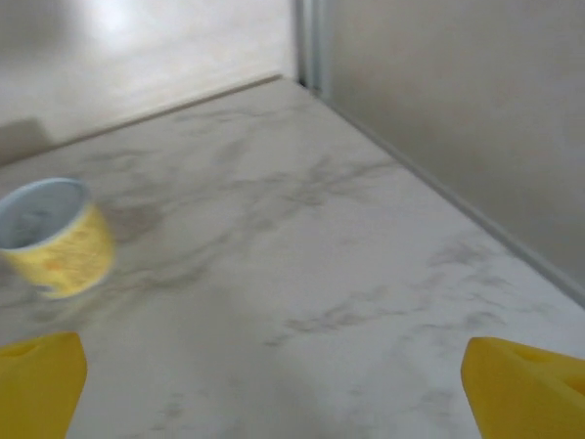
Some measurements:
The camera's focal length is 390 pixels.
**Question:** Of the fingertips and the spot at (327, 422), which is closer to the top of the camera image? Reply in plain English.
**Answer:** The fingertips are nearer the top of the camera image than the spot at (327, 422).

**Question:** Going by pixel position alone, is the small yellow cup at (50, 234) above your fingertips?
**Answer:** Yes.

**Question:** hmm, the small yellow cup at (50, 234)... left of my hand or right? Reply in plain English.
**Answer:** Should be left.

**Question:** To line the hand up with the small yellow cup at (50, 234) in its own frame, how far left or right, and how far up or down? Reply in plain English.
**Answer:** It's 157 millimeters left and 56 millimeters down.

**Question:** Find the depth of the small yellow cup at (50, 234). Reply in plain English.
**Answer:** Close to 267 millimeters.

